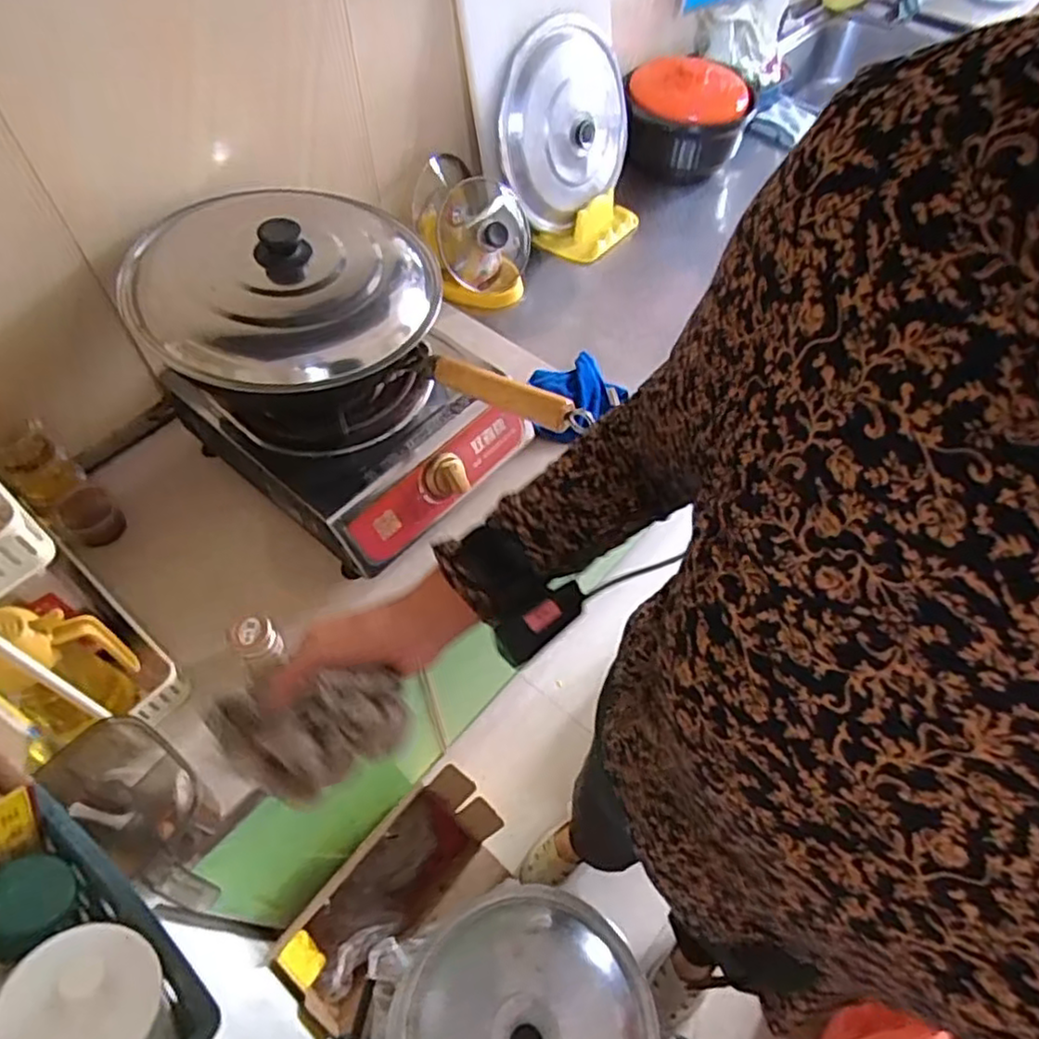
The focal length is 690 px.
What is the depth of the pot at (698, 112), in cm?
126.1
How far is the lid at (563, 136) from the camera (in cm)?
109.3
